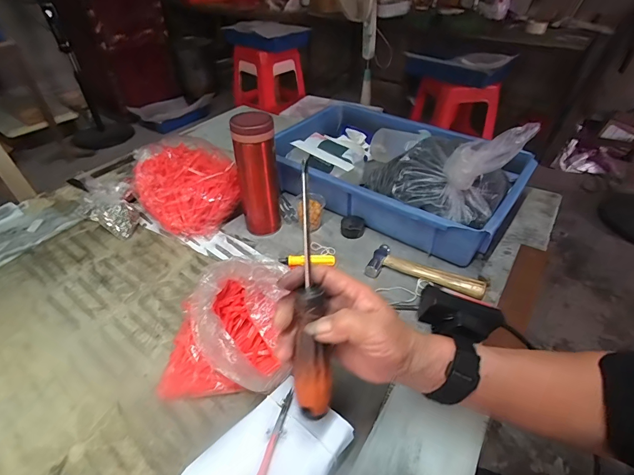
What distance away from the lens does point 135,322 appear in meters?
0.463

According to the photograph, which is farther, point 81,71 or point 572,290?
point 81,71

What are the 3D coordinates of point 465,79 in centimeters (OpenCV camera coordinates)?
(72.5, -77.3, 177.8)

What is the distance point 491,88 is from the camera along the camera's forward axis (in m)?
1.708

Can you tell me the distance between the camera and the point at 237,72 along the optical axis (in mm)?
2211

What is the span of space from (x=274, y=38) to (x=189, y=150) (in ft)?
5.232

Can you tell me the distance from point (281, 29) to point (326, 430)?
222.0cm

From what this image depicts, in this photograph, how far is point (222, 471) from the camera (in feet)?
0.995

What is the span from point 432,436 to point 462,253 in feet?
0.883

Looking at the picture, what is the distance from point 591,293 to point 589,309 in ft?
0.280

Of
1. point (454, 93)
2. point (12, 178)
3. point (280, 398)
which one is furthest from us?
point (454, 93)

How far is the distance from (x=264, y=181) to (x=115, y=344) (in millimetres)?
289

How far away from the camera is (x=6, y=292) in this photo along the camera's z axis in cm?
49.5

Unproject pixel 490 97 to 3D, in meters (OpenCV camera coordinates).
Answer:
(0.825, -0.666, 1.727)

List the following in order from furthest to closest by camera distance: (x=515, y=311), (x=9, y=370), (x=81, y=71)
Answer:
(x=81, y=71) → (x=515, y=311) → (x=9, y=370)

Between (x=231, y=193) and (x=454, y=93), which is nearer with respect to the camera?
(x=231, y=193)

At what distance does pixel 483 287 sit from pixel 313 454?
31.5 centimetres

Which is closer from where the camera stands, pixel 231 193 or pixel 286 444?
pixel 286 444

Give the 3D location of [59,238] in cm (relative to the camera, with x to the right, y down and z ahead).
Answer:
(-40.6, 0.1, 57.3)

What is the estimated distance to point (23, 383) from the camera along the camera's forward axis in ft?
1.335

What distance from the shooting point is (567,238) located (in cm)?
155.8

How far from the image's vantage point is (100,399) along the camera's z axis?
39.1 cm

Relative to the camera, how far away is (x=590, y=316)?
1.269m
